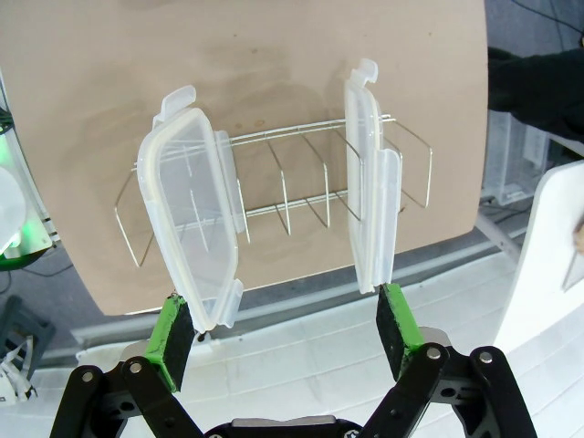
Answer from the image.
Compare the surface at (105, 156) with the surface at (399, 331): which one is closer to the camera? Format: JSON
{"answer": "surface at (399, 331)"}
Is the surface at (197, 25) at a shallower depth than the surface at (54, 315)? Format: JSON
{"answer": true}
Distance between the surface at (92, 397) and the surface at (197, 25) please
Give it in cm. Round it. Format: JSON
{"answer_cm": 34}
In this picture, how far from the camera is the surface at (92, 397)? Give it in cm. Round it. Format: JSON
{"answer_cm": 7}
From the camera's point of view, is the surface at (300, 164) more than 80 centimetres away? Format: JSON
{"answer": false}
Find the real distance, not the image one, between the surface at (299, 373) and the surface at (399, 331). Give it in cm. Round it. Format: JSON
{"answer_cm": 146}
dist the surface at (300, 164) to the surface at (54, 315)? Give it in cm. Round it. Format: JSON
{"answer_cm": 184}
